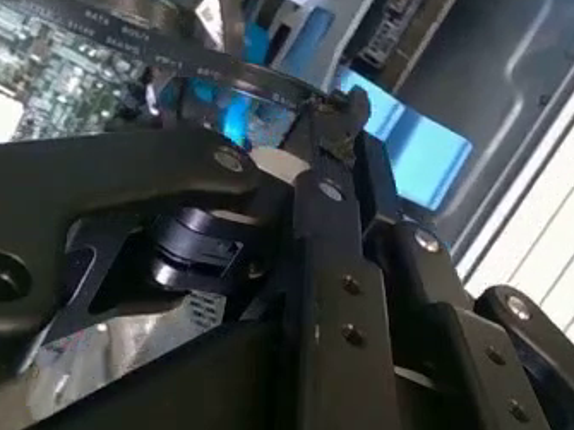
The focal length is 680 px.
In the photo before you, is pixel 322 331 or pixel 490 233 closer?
pixel 322 331

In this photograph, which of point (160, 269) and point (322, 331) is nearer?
point (322, 331)

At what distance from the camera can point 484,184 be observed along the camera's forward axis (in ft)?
0.744

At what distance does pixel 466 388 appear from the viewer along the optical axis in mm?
85

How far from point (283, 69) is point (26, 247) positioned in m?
0.168

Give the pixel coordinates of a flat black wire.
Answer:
(93,21)

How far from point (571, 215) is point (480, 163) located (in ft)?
0.831

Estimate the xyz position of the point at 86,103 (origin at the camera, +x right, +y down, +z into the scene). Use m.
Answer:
(-0.090, -0.050, 0.306)

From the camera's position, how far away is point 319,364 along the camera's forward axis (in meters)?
0.077

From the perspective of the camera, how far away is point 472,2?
274 millimetres

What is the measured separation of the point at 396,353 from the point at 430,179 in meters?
0.117

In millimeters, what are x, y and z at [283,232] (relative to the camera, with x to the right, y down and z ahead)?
(0, 3, 111)

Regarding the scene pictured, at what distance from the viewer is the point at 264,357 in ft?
0.281

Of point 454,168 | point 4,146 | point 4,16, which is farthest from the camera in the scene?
point 4,16

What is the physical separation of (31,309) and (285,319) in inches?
1.30

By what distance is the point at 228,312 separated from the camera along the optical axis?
0.114 meters

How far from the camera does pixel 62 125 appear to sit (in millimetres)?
307

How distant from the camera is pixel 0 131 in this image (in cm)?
29.5
